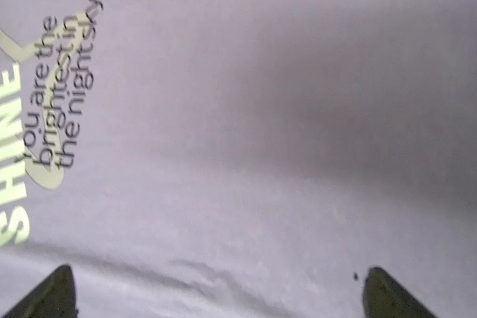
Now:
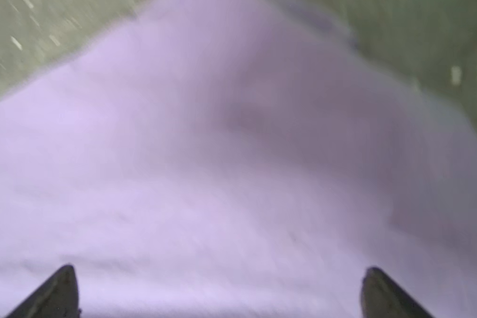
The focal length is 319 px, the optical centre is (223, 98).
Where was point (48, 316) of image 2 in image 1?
on the gripper
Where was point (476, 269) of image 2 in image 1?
out of view
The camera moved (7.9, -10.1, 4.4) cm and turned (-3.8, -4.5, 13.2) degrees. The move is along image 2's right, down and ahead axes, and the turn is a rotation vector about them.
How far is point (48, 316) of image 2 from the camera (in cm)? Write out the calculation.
Same point in image 1: it moves with the camera, so can't triangulate
Depth ≈ 7.2 cm
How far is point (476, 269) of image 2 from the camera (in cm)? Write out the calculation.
Same point in image 1: out of view, so can't triangulate
Depth ≈ 11.0 cm
